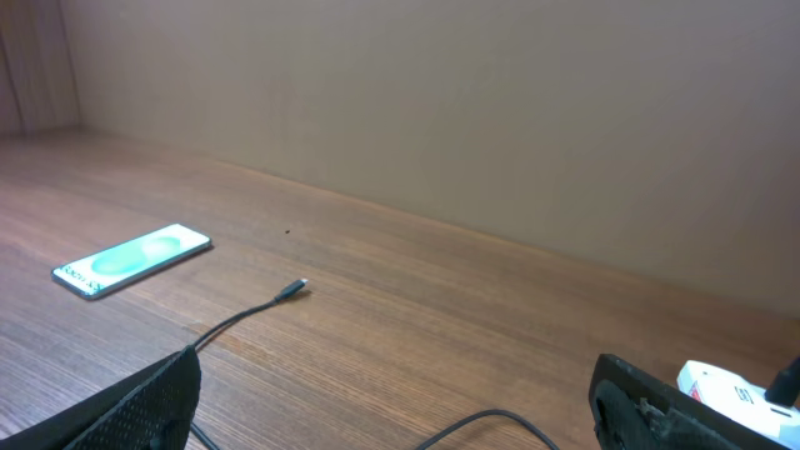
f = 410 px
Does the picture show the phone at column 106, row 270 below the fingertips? no
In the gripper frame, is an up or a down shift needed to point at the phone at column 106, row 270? down
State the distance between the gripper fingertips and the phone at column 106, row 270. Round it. 44 centimetres
